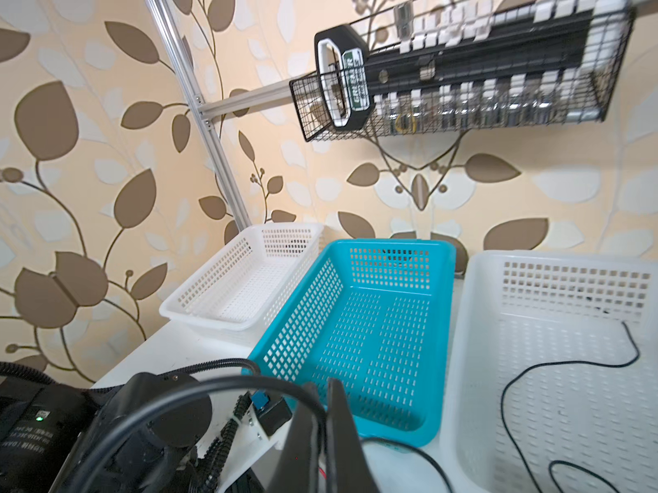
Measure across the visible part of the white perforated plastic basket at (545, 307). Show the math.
Physical span ≈ 25.0 cm
Edge pixels: (573, 254), (573, 462)
Apparent span = 462 - 254 = 208 px
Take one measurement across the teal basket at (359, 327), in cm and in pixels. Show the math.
Physical span ≈ 26.0 cm
Edge pixels: (267, 328), (447, 345)
Apparent span = √((447 - 267)² + (345 - 328)²) = 181 px
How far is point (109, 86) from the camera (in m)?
0.63
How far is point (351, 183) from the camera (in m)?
0.66
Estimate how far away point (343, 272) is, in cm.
62.4
